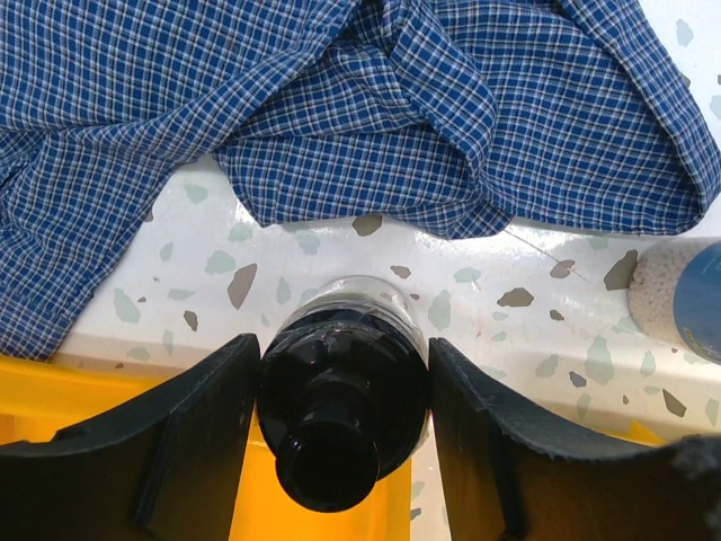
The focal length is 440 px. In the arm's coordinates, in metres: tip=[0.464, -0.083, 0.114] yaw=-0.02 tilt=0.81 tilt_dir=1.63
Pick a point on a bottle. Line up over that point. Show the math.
Bottle: at (344, 388)
Going straight down, the gripper lands at: (343, 346)
Error right in the image ≈ 0.004 m
Error up in the image ≈ -0.005 m
Image right, in the arm's axes = (cos(yaw), sin(yaw)) = (cos(-0.02), sin(-0.02)) = (1.000, -0.020)
Image up, in the arm's axes = (-sin(yaw), cos(yaw)) = (0.020, 1.000)
Move = error right · image right + error up · image up = 0.004 · (1.000, -0.020) + (-0.005) · (0.020, 1.000) = (0.004, -0.005) m
New position = tip + move = (0.464, -0.083) + (0.004, -0.005) = (0.468, -0.088) m
Distance to move = √(0.004² + (-0.005)²) = 0.006 m
Lined up before the move (within 0.02 m)? 0.006 < 0.02, so yes
